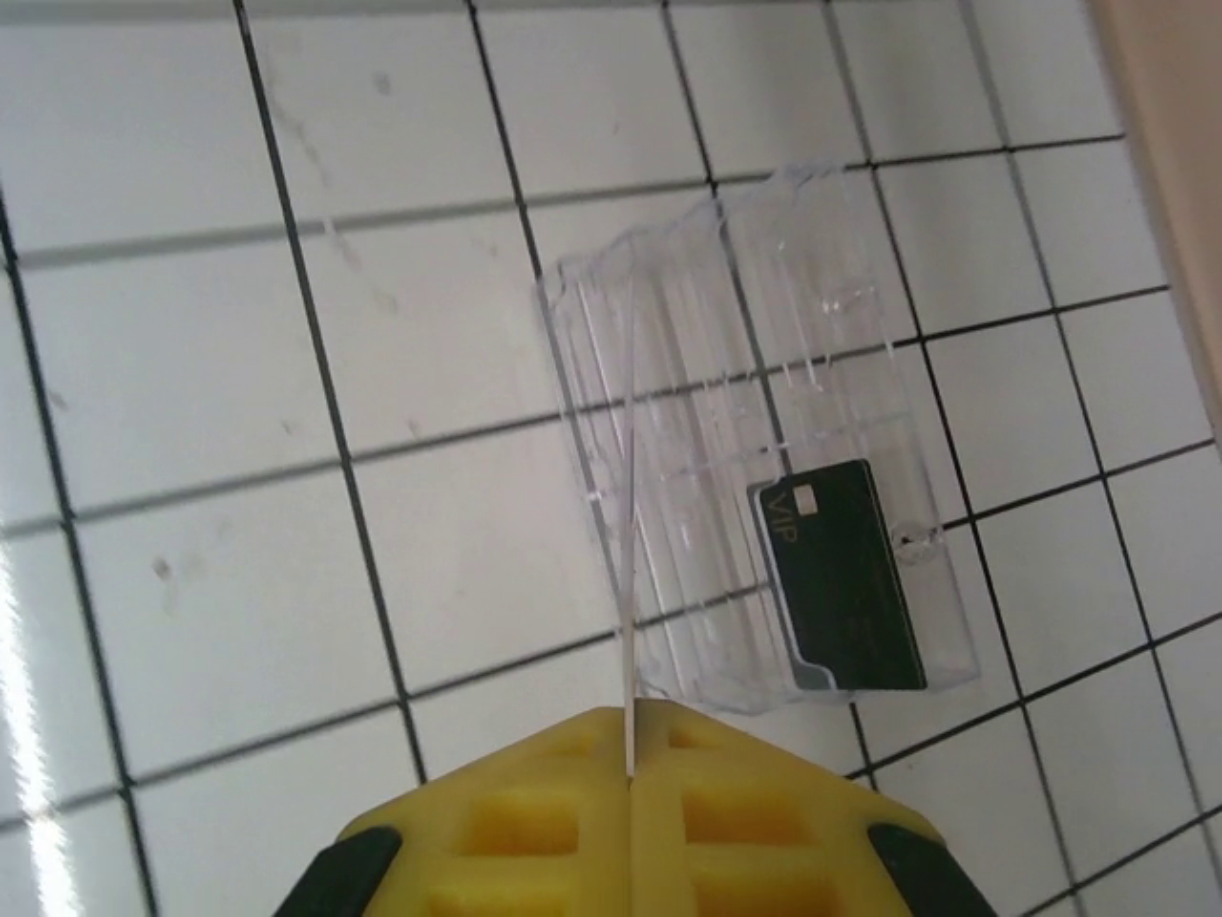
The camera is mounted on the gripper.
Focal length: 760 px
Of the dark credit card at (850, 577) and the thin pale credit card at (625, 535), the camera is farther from the thin pale credit card.
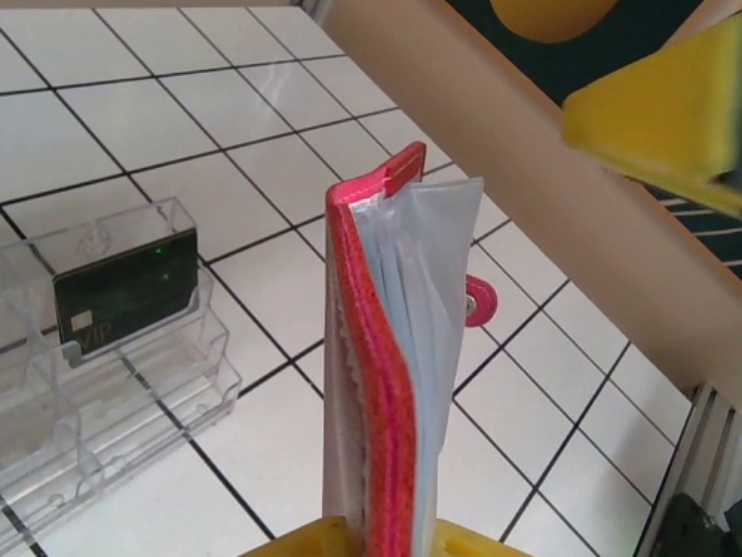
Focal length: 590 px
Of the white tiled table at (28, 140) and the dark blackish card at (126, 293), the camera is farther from the white tiled table.
